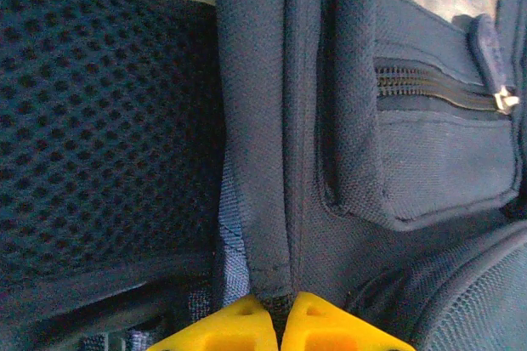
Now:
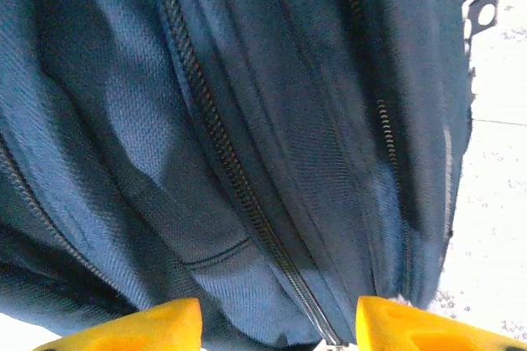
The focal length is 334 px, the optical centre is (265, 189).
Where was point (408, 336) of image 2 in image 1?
on the gripper
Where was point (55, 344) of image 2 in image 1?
on the gripper
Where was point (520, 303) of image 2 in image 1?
out of view
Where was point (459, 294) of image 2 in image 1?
out of view
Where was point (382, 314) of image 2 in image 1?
on the gripper
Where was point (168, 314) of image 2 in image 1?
on the gripper
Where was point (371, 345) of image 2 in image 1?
on the gripper
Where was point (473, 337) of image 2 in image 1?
on the gripper
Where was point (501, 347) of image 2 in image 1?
on the gripper
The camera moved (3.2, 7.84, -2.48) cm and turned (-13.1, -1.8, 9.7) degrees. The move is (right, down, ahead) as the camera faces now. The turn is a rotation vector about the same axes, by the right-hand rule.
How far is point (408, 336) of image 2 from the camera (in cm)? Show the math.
Same point in image 1: it moves with the camera, so can't triangulate
Depth by eye ≈ 6.8 cm
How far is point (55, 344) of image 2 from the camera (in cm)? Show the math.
Same point in image 1: it moves with the camera, so can't triangulate
Depth by eye ≈ 6.6 cm
